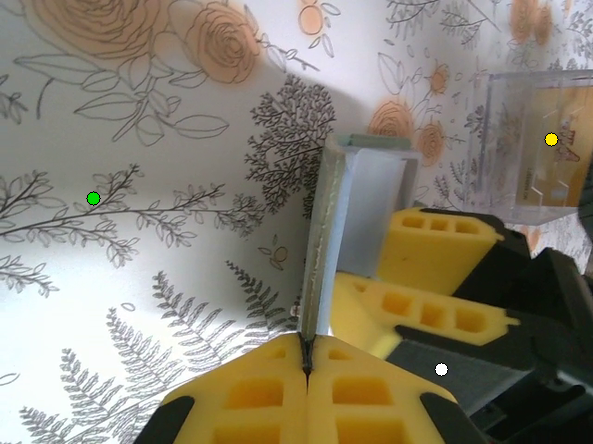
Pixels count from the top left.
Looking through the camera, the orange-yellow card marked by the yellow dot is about 25.7 cm away.
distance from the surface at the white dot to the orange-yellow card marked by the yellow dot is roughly 22.8 cm
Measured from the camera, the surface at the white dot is 11.0 cm away.
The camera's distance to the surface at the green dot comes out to 11.4 cm.
